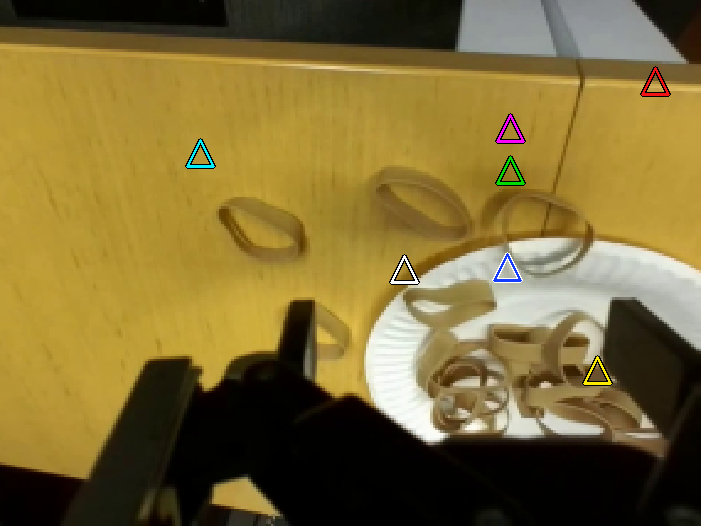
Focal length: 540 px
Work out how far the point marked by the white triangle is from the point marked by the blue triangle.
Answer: roughly 6.0cm
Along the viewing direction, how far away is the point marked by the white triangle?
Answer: I'd say 31.3cm.
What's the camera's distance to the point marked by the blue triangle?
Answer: Roughly 28.3cm.
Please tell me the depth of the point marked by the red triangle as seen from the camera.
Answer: Around 21.9cm.
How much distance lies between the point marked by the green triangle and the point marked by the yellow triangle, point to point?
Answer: That's roughly 14.1cm.
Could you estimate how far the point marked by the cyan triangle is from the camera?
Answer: Depth: 29.3cm.
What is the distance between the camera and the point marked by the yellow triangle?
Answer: About 31.4cm from the camera.
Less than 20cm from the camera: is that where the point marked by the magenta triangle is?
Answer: No
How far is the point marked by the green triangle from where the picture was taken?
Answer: The point marked by the green triangle sits about 25.8cm away.
